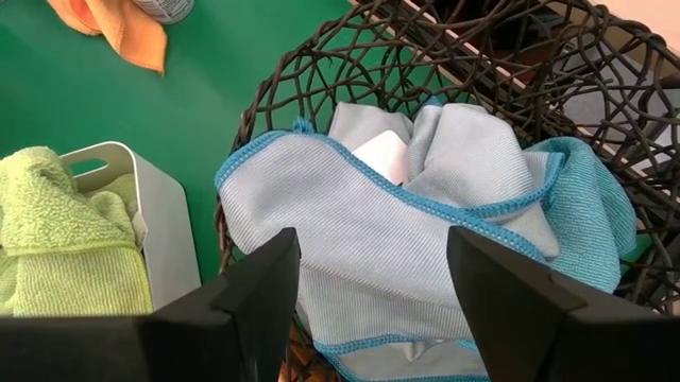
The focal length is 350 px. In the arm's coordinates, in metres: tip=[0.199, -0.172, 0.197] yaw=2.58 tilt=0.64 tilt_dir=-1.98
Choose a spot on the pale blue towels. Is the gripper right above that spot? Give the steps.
Pale blue towels: at (404, 228)
Going straight down, the gripper lands at: (375, 261)
Gap right in the image ≈ 0.014 m
Gap up in the image ≈ 0.015 m
Image right, in the arm's axes = (cos(yaw), sin(yaw)) = (cos(2.58), sin(2.58)) = (-0.846, 0.533)
Image up, in the arm's axes = (-sin(yaw), cos(yaw)) = (-0.533, -0.846)
Move = gap right × image right + gap up × image up = 0.014 × (-0.846, 0.533) + 0.015 × (-0.533, -0.846) = (-0.020, -0.005) m
Target = tip + move = (0.199, -0.172) + (-0.020, -0.005) = (0.179, -0.177) m
Length of the move = √((-0.020)² + (-0.005)²) = 0.021 m
Lined up (within 0.02 m)? 0.021 ≥ 0.02, so no
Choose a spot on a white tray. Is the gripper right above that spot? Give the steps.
White tray: at (159, 207)
Going straight down, the gripper lands at: (375, 261)
Gap right in the image ≈ -0.170 m
Gap up in the image ≈ 0.049 m
Image right, in the arm's axes = (cos(yaw), sin(yaw)) = (cos(2.58), sin(2.58)) = (-0.846, 0.533)
Image up, in the arm's axes = (-sin(yaw), cos(yaw)) = (-0.533, -0.846)
Move = gap right × image right + gap up × image up = -0.170 × (-0.846, 0.533) + 0.049 × (-0.533, -0.846) = (0.118, -0.132) m
Target = tip + move = (0.199, -0.172) + (0.118, -0.132) = (0.317, -0.304) m
Length of the move = √(0.118² + (-0.132)²) = 0.177 m
Lined up (within 0.02 m)? 0.177 ≥ 0.02, so no
